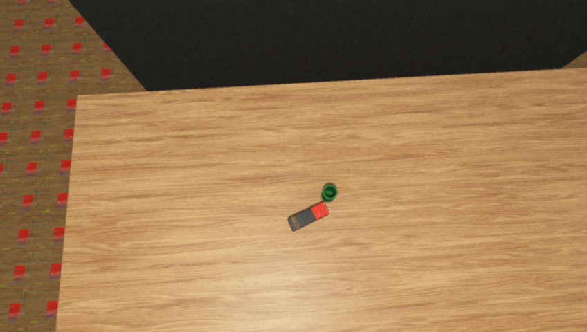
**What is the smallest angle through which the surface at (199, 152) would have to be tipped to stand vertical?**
Approximately 90°.

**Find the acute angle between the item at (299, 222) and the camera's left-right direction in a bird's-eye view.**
Approximately 25°.

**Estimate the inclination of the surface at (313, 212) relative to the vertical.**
Approximately 90°.

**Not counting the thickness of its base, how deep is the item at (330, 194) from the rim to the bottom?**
Approximately 4 cm.

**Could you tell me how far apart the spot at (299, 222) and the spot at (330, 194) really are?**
Approximately 10 cm.

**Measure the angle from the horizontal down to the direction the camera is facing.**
Approximately 76°.

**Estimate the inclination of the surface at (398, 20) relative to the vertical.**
Approximately 0°.

